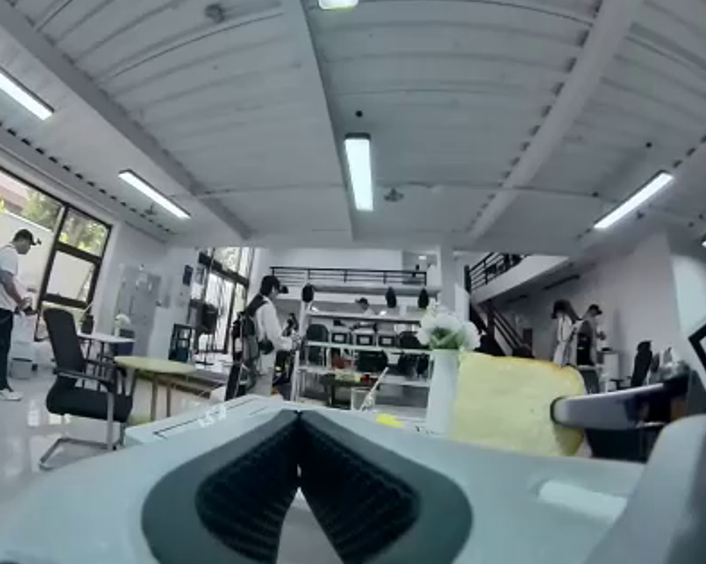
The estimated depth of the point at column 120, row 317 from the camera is 241 cm.
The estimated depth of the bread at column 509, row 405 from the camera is 24 cm.
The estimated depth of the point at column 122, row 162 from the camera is 247 cm.
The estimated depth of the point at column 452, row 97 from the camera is 194 cm.
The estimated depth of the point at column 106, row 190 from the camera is 303 cm.
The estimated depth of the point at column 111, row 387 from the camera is 110 cm.
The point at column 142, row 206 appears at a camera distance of 363 cm.
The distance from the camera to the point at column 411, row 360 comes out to 353 cm.
